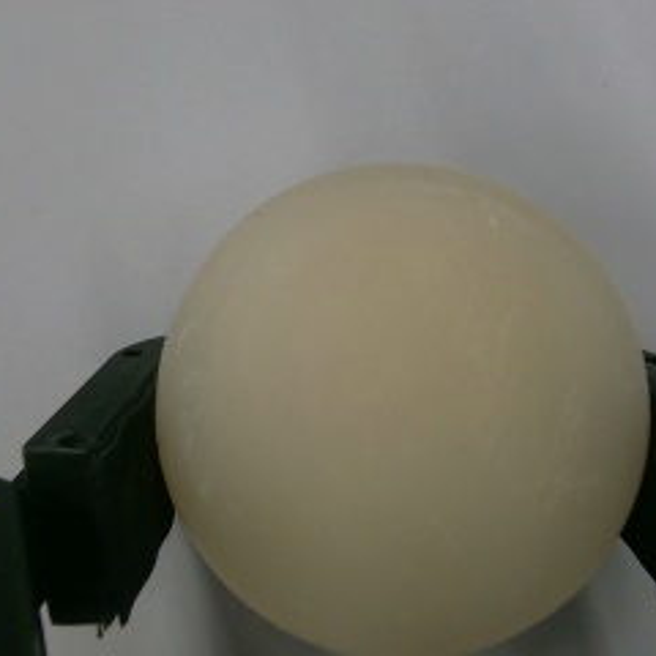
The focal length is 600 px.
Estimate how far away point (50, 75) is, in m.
0.122
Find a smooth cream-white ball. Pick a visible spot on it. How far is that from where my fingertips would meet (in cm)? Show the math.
Where the fingertips would meet: pixel (371, 362), depth ~ 11.2 cm
Smooth cream-white ball: pixel (403, 389), depth ~ 6.6 cm
Ahead = object depth - fingertip depth = 6.6 - 11.2 = -4.6 cm
Right of the fingertips ~ 0.0 cm
Down from the fingertips ~ 0.0 cm
Straight-line distance = sqrt(ahead**2 + right**2 + down**2) = sqrt((-4.6)**2 + 0.0**2 + 0.0**2) = 4.6 cm
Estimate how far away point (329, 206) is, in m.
0.074
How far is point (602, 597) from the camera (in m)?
0.103
